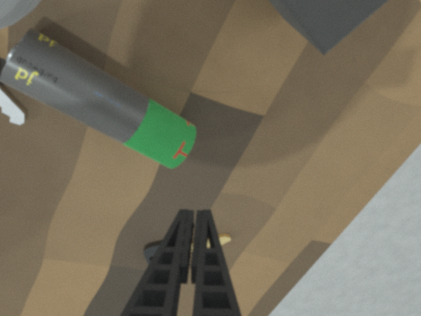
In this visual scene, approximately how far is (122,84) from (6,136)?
0.190 ft

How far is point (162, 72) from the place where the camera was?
144 millimetres

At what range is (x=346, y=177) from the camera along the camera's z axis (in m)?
0.20

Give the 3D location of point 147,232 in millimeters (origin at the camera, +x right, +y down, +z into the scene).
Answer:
(-34, 40, 197)

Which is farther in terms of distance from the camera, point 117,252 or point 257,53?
point 117,252

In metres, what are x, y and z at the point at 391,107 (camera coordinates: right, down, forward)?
(0.086, -0.024, 0.171)

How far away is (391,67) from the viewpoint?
15.8 cm

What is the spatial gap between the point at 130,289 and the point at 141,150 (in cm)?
11.9

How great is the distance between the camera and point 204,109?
0.515ft

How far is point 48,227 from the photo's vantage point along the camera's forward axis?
18.4cm

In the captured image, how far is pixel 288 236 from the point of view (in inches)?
8.52

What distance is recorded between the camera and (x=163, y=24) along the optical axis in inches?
5.22

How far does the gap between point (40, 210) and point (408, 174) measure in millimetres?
1554

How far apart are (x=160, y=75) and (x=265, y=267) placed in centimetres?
14.5

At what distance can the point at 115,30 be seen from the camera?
13.1cm
